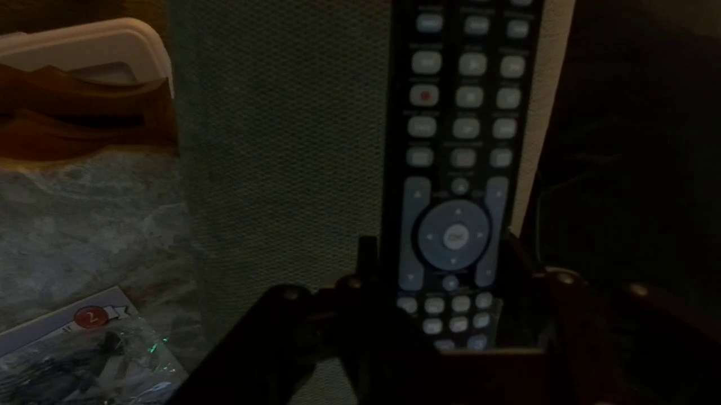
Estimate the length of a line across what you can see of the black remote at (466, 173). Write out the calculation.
Actual size ≈ 4.7 cm
Edges: (385, 169), (516, 176)
Size in pixels = sqrt((516 - 385)^2 + (176 - 169)^2) = 131 px
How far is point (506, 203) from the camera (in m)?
0.147
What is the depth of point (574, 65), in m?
0.378
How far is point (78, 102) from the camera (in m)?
0.433
